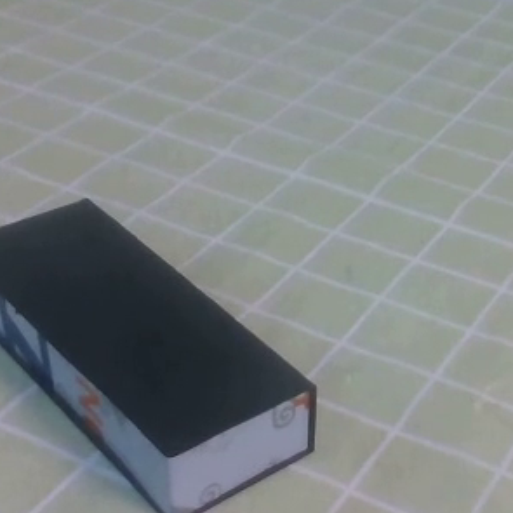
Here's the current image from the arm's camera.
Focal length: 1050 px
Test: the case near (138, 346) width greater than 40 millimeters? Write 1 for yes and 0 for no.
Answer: 1
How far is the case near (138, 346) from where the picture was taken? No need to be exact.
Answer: The depth is 0.41 meters.
